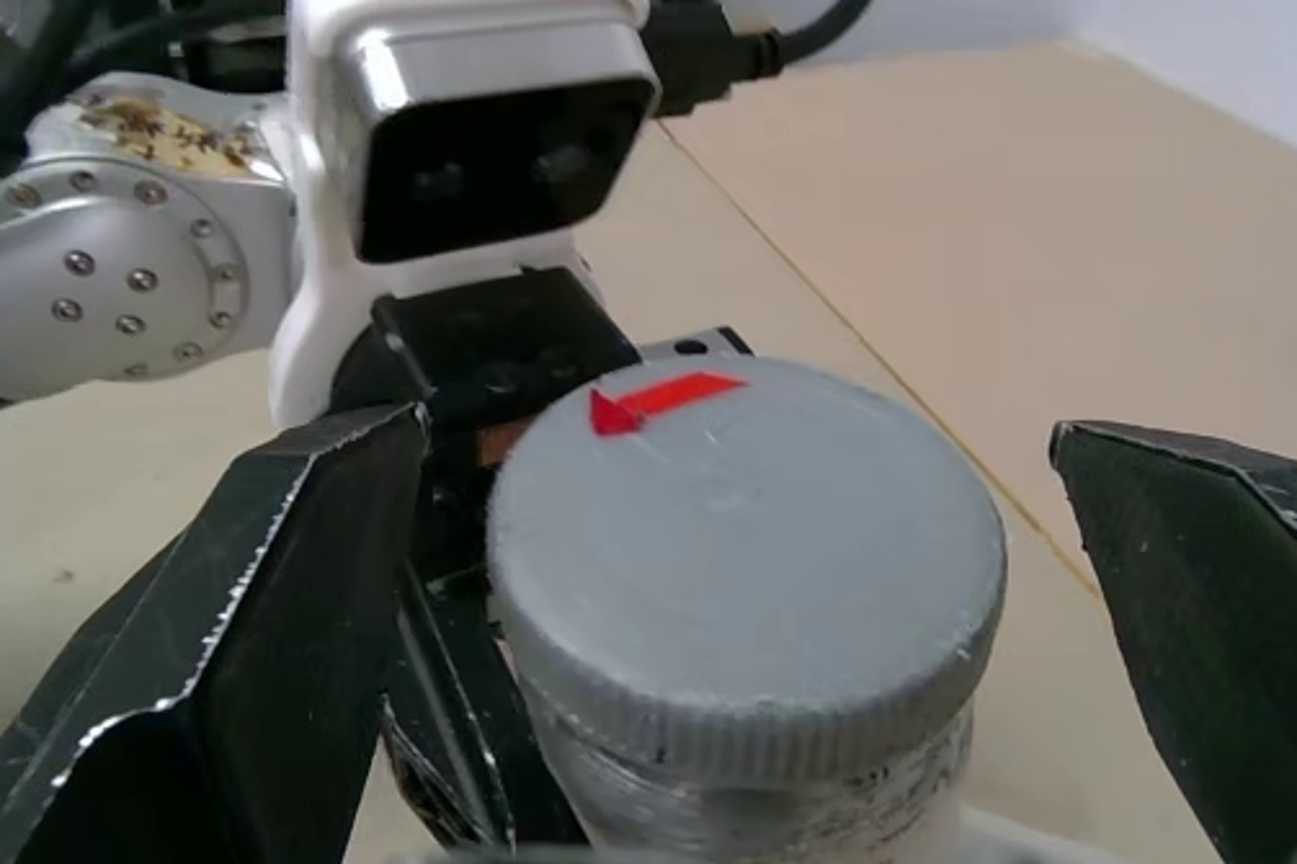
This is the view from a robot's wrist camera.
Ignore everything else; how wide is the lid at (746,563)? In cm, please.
4.6 cm
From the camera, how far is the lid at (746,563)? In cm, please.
8.8 cm
